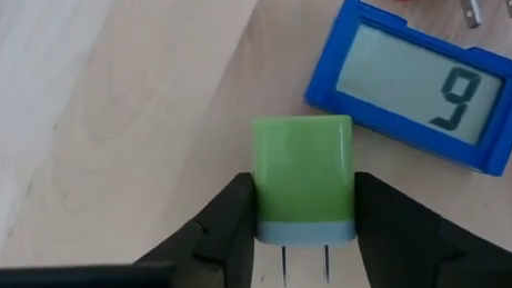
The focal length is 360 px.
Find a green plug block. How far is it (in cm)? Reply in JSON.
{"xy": [303, 175], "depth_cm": 9.5}
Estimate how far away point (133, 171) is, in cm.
12.5
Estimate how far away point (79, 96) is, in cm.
12.6
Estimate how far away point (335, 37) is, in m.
0.10
